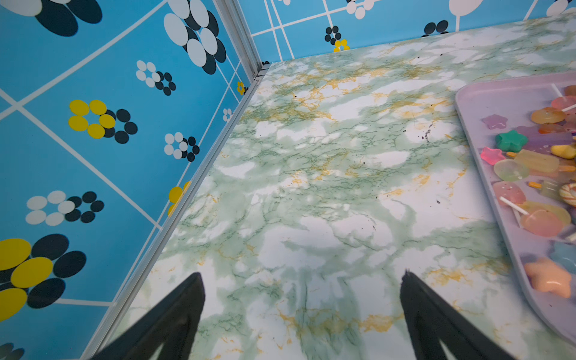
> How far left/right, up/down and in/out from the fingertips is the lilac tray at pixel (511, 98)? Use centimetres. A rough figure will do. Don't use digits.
twenty-seven centimetres right, then five centimetres up, then twenty-one centimetres forward
